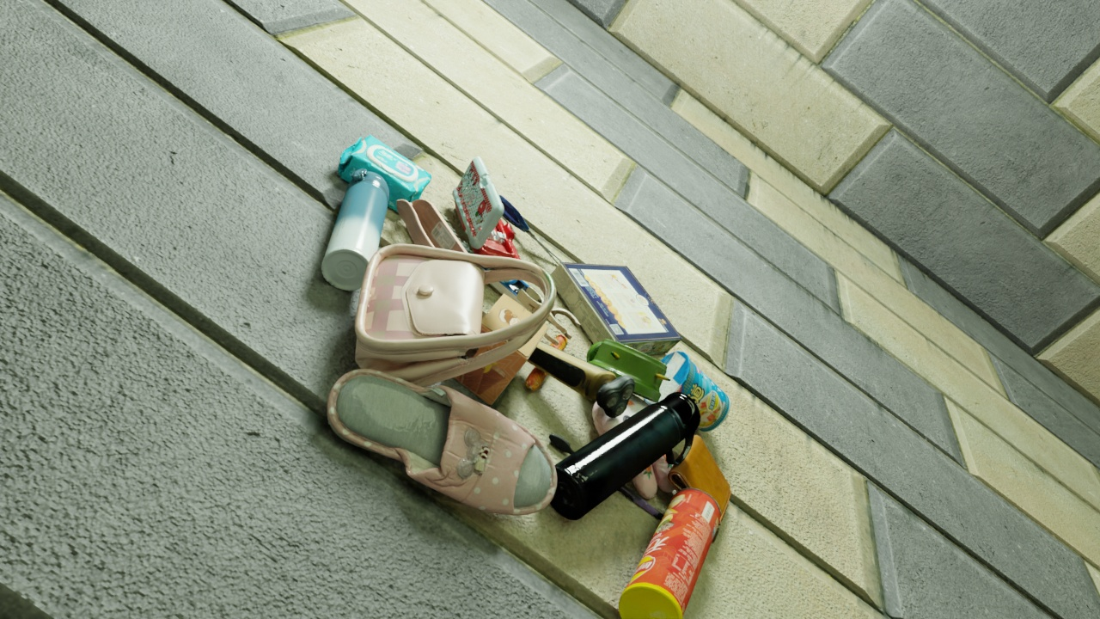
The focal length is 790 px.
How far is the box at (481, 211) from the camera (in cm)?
124.0
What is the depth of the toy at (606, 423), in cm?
109.1
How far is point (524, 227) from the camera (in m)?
1.344
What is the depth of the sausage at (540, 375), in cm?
113.2
